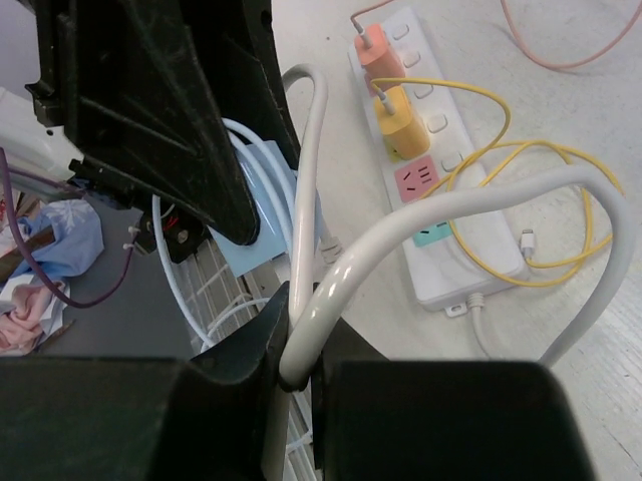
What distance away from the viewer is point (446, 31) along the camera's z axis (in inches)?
15.55

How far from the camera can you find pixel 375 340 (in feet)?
1.089

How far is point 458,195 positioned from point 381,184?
0.972 ft

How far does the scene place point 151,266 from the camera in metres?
0.564

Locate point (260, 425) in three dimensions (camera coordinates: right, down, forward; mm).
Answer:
(-10, 29, 63)

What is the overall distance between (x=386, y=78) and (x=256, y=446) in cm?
34.5

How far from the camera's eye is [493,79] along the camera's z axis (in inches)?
13.70

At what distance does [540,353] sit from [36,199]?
102.7 cm

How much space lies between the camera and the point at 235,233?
144 millimetres

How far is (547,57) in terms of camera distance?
32.5 centimetres

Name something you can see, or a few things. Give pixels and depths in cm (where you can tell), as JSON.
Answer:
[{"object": "thick white cable", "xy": [331, 286]}, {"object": "orange plug", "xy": [373, 45], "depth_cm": 33.7}, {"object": "yellow plug", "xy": [403, 120], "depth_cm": 29.9}]

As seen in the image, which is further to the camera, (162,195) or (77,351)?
(77,351)

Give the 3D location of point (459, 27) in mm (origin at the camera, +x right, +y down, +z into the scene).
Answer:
(138, -218, 387)

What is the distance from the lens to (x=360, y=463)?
0.095 feet

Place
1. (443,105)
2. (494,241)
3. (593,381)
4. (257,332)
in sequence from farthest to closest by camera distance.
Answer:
1. (443,105)
2. (494,241)
3. (593,381)
4. (257,332)

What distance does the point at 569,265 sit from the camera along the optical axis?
27.0cm

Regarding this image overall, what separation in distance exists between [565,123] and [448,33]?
0.533ft

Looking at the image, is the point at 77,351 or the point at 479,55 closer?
the point at 479,55
